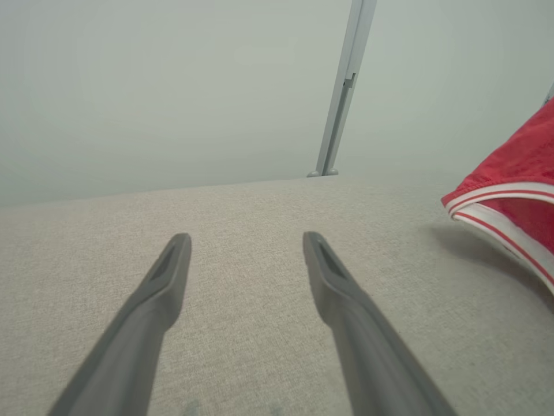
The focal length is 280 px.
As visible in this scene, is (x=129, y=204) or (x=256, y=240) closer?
(x=256, y=240)

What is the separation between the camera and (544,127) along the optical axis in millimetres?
262

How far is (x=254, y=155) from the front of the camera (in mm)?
746

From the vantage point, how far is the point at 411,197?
0.450 meters

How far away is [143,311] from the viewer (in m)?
0.068

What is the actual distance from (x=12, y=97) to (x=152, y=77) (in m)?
0.254

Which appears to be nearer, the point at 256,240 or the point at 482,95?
the point at 256,240

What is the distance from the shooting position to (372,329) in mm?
68

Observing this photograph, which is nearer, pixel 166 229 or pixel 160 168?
pixel 166 229

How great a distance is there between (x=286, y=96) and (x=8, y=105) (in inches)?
22.66

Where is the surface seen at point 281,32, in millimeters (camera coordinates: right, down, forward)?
(10, -385, 632)

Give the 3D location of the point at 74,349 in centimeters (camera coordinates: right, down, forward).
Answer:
(-13.1, 9.2, 16.5)

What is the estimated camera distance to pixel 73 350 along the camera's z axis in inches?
6.45

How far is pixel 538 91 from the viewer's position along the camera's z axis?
1.102 metres

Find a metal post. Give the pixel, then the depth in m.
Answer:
[341, 87], 0.765 m

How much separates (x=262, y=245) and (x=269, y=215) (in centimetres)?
6.3

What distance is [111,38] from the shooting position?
49.7cm

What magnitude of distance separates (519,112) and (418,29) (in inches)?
25.97
